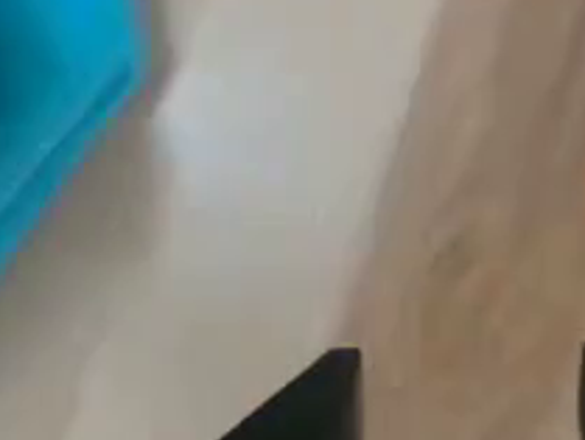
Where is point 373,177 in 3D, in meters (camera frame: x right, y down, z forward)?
(0.015, -0.008, 0.167)

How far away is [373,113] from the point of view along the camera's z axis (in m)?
0.17

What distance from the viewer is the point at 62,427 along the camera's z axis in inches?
6.92

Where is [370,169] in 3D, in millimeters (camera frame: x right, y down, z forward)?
(15, -9, 167)

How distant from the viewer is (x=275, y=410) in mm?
86

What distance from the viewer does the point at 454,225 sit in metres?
0.17

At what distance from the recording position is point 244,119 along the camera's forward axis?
0.560 feet

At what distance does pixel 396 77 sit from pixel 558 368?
61mm

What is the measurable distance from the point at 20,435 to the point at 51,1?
0.265ft

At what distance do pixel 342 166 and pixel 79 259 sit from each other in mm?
53

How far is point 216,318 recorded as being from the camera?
172 mm

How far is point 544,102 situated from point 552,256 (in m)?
0.03

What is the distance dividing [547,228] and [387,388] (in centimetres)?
4.2

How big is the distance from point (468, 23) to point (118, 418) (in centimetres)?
9.8

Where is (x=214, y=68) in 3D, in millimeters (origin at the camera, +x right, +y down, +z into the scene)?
(-14, -28, 171)

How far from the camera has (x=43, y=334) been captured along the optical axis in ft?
0.58

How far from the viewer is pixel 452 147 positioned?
165 mm

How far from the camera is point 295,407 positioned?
86 millimetres
